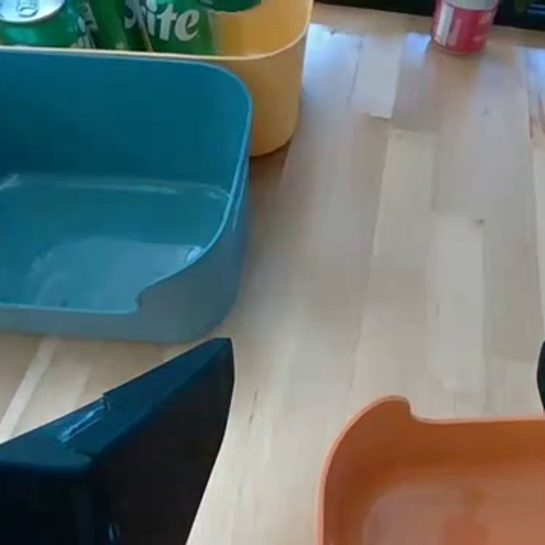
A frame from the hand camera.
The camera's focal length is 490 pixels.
What's the vertical misalignment between the gripper heading and the green can @ (43, 23), seen in the wrist cam in centimeters? Count down as positive. -11.1
Please report the left/right offset of the green can @ (43, 23) from the gripper. (in centimeters) Count right as positive. -22.6
Along the tool's pointing axis, how far past the tip is the green can @ (43, 23) in centimeters? 31.5
In the approach direction, what's the distance between the fingertips and the blue bin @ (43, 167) in centimeters? 34.4
side-to-side offset of the blue bin from fingertips
(in centimeters) Positive means right. -26.3
